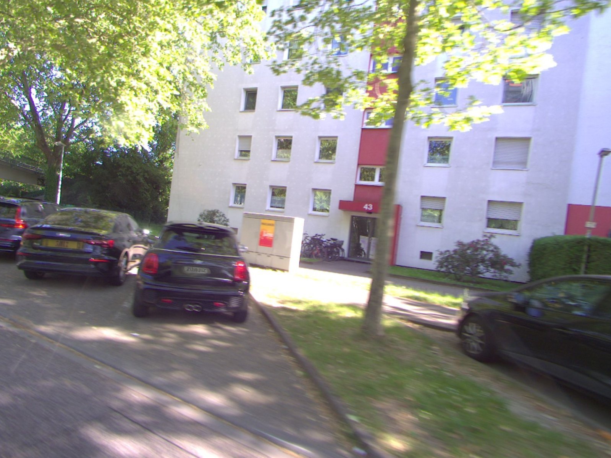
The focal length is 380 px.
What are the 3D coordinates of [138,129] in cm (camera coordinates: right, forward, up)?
(-589, 1304, 337)

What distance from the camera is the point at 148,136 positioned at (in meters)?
12.3

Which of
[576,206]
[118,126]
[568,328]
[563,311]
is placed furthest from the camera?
[576,206]

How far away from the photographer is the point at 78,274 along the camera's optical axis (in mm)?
6456

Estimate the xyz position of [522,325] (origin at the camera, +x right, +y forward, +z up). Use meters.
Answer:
(2.69, 4.81, -1.16)

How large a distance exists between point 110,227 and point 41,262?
1299 millimetres

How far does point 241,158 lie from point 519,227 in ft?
48.5

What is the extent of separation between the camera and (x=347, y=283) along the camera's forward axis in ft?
35.2

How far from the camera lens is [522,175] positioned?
1705cm

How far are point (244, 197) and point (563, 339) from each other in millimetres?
19518

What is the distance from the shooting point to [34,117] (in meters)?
28.7

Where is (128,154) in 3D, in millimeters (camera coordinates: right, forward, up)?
(-16350, 34072, 6653)

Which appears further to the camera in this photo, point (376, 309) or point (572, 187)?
point (572, 187)

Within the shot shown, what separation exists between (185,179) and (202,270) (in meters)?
19.8

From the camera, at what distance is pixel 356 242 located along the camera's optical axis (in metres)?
21.3

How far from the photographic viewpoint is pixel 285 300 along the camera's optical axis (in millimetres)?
7563

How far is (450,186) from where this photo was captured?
1805 centimetres

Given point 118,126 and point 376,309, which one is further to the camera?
point 118,126

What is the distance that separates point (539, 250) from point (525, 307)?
36.9 ft

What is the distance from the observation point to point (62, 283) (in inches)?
271

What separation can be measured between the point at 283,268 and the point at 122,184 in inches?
1132

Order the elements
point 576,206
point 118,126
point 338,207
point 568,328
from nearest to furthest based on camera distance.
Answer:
1. point 568,328
2. point 118,126
3. point 576,206
4. point 338,207
